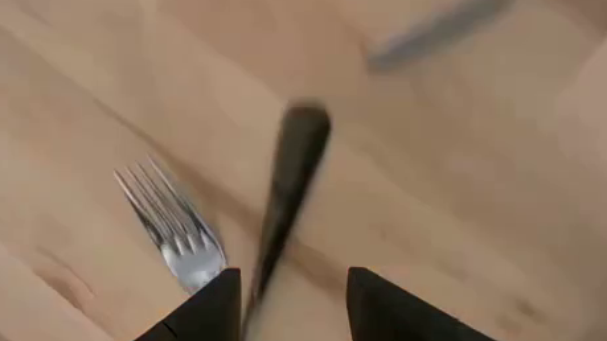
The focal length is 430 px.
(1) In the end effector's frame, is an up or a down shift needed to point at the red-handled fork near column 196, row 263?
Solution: Down.
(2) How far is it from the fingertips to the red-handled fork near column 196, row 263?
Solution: 89 mm.
